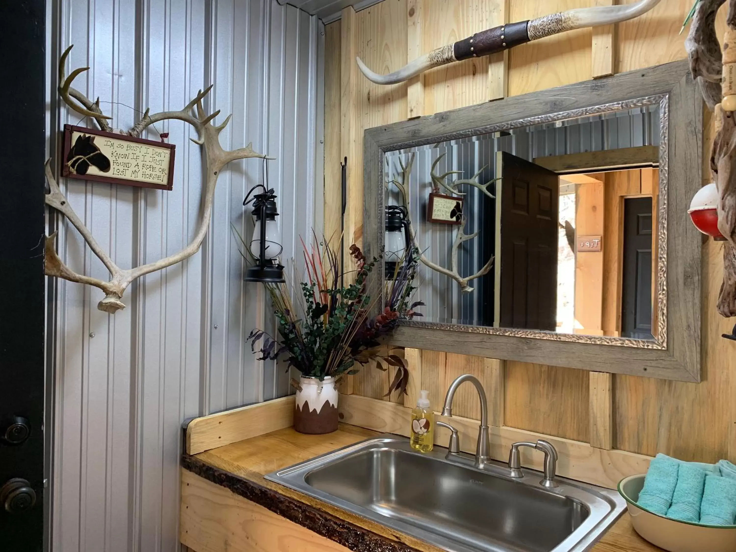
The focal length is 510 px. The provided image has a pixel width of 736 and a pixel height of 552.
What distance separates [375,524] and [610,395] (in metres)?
0.68

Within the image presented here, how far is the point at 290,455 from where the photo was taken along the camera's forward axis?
1529mm

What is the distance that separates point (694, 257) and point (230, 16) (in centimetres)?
151

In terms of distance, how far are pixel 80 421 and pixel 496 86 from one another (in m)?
1.46

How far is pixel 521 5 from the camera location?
1489 millimetres

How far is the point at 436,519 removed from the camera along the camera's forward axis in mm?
1495

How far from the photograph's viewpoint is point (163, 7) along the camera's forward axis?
1.47 m

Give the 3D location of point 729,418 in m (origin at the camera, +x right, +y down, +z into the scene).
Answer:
(0.83, 0.33, 1.17)

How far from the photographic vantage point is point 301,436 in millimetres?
1705

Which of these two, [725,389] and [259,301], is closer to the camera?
[725,389]

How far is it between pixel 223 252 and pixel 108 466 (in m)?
0.68

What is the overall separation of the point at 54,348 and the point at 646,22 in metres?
1.67

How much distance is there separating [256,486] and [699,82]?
4.29 feet

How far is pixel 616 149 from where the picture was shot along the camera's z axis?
4.26ft

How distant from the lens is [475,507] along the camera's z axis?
4.75 ft

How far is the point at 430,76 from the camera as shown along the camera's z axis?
66.0 inches

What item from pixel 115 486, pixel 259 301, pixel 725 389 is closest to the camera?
pixel 725 389

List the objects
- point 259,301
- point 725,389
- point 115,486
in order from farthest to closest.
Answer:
point 259,301 > point 115,486 > point 725,389

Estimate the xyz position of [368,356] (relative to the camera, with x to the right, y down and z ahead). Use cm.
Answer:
(0, 28, 177)

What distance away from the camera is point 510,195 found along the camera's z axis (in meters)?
1.48

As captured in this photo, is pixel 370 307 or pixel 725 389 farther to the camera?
pixel 370 307

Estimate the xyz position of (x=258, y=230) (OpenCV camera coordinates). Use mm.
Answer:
(-353, -148, 1656)

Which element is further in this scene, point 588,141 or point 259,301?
point 259,301
